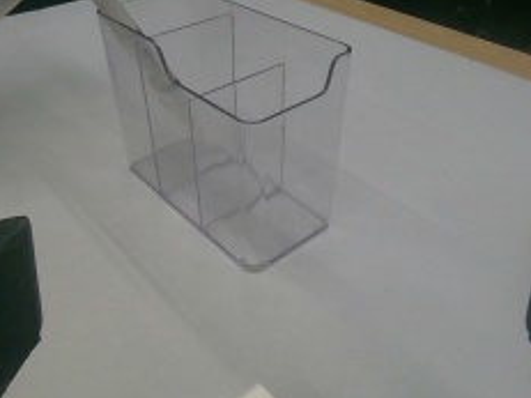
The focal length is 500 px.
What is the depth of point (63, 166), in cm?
32.8
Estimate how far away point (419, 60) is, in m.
0.440
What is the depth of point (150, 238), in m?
0.273
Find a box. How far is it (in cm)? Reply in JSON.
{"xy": [265, 150], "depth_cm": 20.9}
